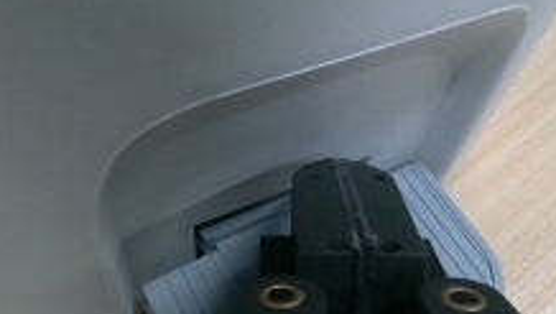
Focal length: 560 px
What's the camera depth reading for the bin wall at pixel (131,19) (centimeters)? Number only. 5.2
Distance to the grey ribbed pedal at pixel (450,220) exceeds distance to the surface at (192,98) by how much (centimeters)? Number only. 3.8
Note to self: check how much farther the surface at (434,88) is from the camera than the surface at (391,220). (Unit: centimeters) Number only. 2.7
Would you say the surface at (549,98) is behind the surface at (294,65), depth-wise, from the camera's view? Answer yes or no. Yes
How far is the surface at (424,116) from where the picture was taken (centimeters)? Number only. 11.7
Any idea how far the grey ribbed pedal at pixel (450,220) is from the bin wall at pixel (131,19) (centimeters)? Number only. 7.0
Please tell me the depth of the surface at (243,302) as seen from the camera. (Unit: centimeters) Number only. 6.8
